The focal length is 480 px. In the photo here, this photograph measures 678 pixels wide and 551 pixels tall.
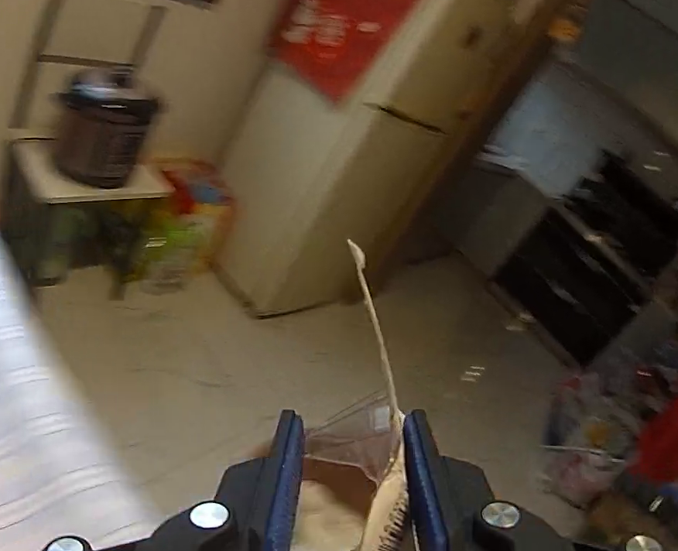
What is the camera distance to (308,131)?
146.5 cm

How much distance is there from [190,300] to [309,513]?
123.2cm

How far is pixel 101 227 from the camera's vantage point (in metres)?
1.44

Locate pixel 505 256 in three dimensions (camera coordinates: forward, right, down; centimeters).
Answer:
(310.8, 112.7, -13.9)

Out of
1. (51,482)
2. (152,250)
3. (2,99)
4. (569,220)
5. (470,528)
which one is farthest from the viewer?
(569,220)

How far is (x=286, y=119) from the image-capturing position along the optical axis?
151.5 centimetres

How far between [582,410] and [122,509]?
2267mm

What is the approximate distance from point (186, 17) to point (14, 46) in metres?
0.56

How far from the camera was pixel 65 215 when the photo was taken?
122.4 cm

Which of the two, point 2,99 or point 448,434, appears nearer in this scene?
point 2,99

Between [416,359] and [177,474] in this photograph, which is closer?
[177,474]

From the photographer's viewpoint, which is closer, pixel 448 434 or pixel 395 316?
pixel 448 434

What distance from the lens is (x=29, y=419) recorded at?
0.917 feet

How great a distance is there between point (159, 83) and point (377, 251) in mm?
1080

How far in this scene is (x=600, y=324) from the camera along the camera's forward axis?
2.79 m

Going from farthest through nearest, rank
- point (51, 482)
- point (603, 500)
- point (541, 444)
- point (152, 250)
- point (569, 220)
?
point (569, 220)
point (541, 444)
point (603, 500)
point (152, 250)
point (51, 482)

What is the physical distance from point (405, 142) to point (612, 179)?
2221mm

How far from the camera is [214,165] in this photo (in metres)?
1.82

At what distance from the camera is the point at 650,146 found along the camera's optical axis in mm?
2811

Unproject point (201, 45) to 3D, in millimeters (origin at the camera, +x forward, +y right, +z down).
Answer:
(1427, -461, -776)

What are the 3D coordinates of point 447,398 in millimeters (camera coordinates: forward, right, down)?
(1955, 463, 523)

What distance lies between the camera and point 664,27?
2.42 m

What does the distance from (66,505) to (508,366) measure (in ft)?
8.34
